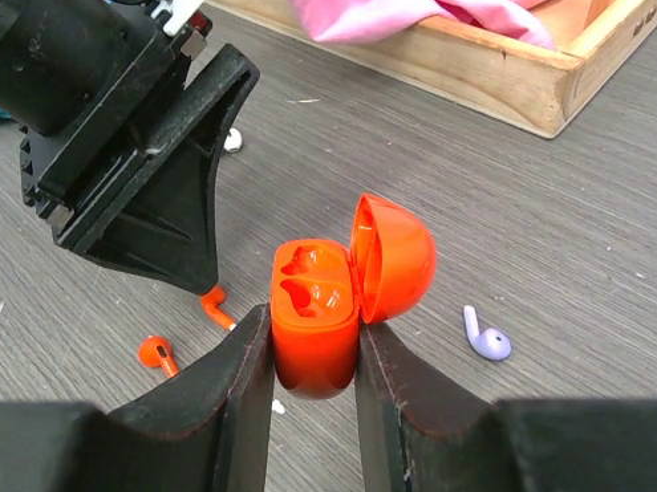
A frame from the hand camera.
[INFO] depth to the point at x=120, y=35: 188 mm
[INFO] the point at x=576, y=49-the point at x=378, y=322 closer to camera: the point at x=378, y=322
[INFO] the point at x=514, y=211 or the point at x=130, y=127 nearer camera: the point at x=130, y=127
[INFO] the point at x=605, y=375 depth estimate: 245 mm
